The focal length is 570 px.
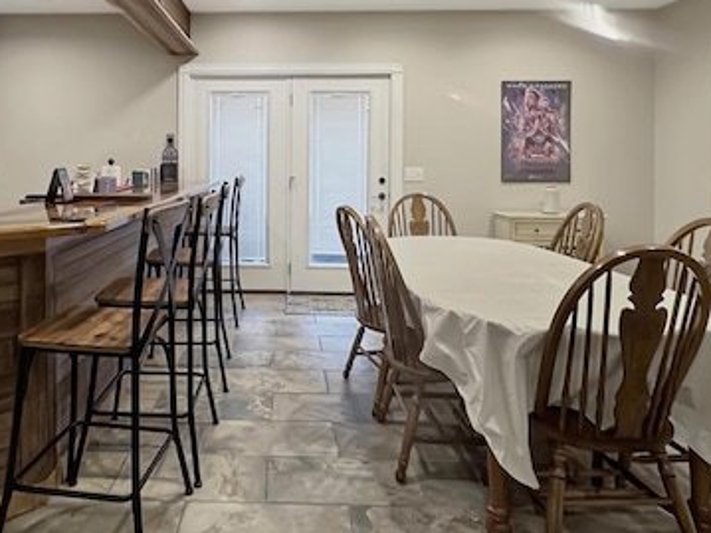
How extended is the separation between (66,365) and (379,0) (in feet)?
12.2

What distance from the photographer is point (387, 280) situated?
2.34 metres

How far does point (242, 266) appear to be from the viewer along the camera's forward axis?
5074 millimetres

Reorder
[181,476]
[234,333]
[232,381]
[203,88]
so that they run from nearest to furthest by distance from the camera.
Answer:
[181,476] → [232,381] → [234,333] → [203,88]

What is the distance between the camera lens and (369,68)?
4843 millimetres

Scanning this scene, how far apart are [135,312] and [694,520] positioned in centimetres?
192

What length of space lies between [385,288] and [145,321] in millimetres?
948

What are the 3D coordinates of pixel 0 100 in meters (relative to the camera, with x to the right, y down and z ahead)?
(-3.11, -1.45, 4.44)

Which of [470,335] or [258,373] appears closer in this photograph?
[470,335]

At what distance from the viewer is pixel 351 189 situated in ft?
16.6

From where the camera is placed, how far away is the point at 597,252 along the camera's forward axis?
3.42 metres

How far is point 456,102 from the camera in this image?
5016 mm

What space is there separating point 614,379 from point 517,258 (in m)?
1.18

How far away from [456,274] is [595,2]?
11.6 feet

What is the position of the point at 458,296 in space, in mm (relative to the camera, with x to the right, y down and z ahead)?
(355, 93, 2199)

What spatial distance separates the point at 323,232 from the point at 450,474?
3.00m

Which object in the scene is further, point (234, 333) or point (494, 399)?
point (234, 333)

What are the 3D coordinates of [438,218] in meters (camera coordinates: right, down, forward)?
(0.66, -0.42, 4.91)

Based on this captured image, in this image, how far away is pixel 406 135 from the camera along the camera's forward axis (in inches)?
197

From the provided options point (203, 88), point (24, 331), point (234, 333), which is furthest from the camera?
point (203, 88)

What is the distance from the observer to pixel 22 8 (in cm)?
417

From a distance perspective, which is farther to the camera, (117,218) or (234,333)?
(234,333)

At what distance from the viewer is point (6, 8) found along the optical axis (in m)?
4.14
